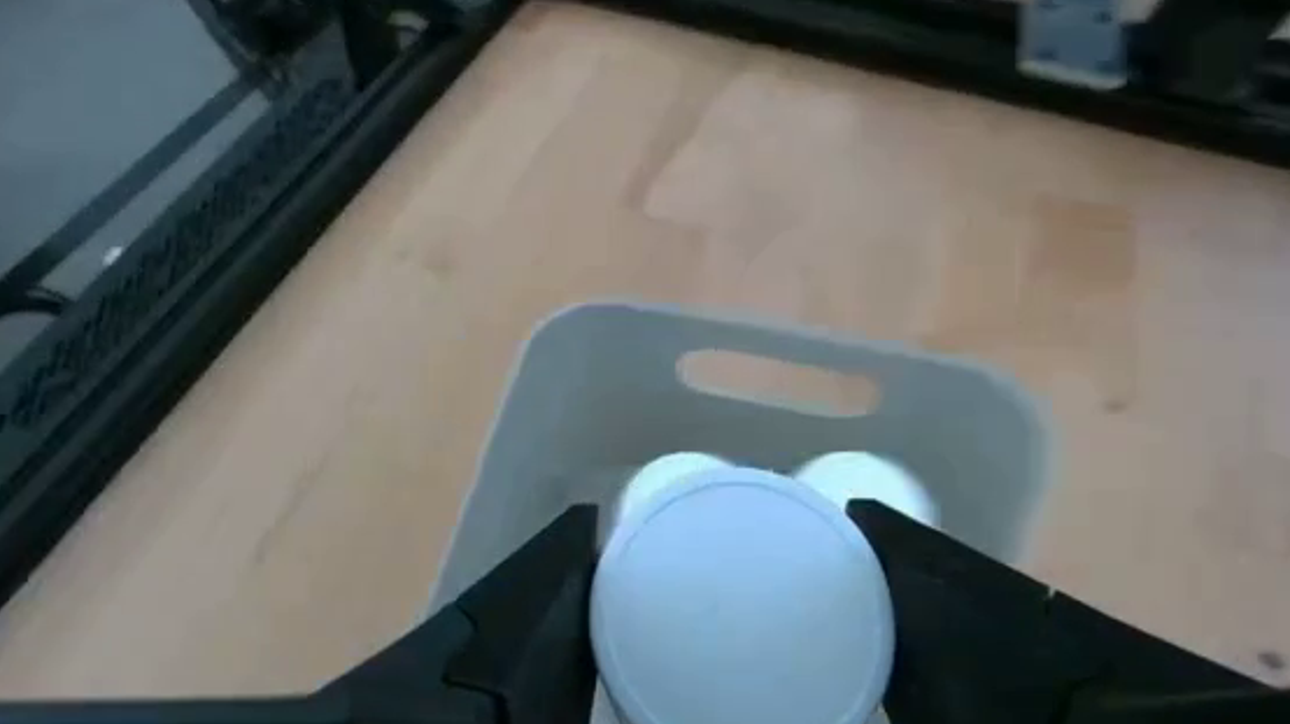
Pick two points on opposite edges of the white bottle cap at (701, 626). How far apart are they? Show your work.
True size ~ 3.4 cm
Endpoints: (592, 626), (892, 626)
Apparent size = 892 - 592 = 300 px
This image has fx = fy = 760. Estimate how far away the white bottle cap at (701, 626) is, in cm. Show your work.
Distance = focal length * true size / apparent size = 760 * 3.4 / 300 = 8.6 cm
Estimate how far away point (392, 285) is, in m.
0.326
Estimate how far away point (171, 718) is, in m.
0.035
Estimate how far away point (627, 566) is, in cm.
8.9
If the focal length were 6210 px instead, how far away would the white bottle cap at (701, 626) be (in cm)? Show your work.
Distance = focal length * true size / apparent size = 6210 * 3.4 / 300 = 70.4 cm
